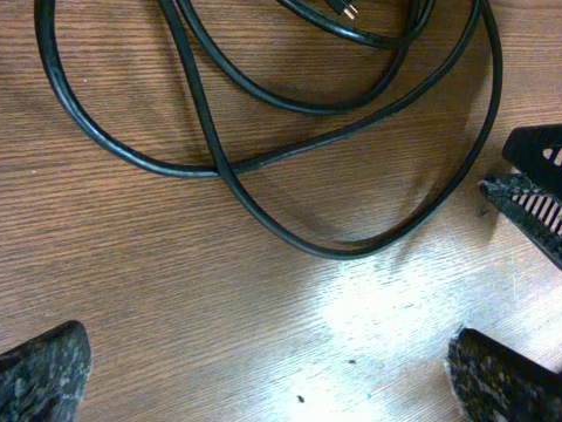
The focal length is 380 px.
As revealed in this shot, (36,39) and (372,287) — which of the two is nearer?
(36,39)

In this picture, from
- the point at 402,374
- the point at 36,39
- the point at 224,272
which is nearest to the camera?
the point at 36,39

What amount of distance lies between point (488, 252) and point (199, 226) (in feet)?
0.710

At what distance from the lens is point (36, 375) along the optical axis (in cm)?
7.3

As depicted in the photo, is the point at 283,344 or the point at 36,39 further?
the point at 283,344

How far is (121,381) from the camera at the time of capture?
171 mm

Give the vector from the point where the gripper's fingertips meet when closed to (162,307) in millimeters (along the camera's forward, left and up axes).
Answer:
(81, 54, -11)

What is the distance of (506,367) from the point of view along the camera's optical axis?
0.251 feet

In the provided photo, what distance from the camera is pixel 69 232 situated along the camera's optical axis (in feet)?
0.511

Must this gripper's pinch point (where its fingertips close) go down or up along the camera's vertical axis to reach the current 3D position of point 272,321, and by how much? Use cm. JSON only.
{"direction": "down", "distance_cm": 2.5}

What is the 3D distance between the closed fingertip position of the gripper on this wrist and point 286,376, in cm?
12.9

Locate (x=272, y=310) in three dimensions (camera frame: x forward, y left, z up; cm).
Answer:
(20.2, 0.5, -5.3)

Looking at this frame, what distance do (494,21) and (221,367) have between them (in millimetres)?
269

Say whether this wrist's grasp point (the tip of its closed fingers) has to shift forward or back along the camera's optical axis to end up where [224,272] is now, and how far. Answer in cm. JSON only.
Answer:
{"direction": "forward", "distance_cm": 9.3}

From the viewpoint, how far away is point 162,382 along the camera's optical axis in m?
0.180

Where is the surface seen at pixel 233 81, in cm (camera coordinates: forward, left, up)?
(17.6, 2.2, 6.0)

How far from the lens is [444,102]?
0.796ft

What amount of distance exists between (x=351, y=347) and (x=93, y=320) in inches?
5.71

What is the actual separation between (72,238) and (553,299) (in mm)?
369

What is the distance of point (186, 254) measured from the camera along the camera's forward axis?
17.9 cm

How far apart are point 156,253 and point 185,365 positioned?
57mm

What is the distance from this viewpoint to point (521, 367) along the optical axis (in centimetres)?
7.4

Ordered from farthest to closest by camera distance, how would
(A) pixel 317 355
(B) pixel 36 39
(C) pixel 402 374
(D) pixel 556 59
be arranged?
(D) pixel 556 59 > (C) pixel 402 374 > (A) pixel 317 355 > (B) pixel 36 39

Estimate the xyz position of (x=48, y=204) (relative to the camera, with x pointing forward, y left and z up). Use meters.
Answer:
(0.152, 0.094, 0.003)

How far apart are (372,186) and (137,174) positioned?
13.0cm

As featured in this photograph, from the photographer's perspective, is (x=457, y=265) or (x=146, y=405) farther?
(x=457, y=265)

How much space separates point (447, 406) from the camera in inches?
10.88
